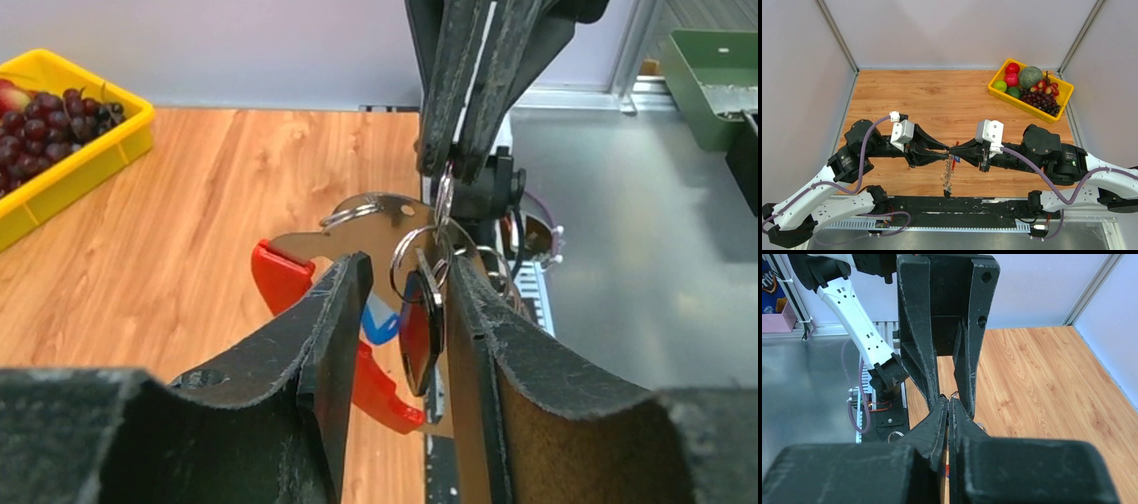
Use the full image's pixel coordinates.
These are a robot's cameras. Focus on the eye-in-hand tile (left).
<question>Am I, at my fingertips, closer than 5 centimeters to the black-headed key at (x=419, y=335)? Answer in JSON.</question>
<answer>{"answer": true}</answer>
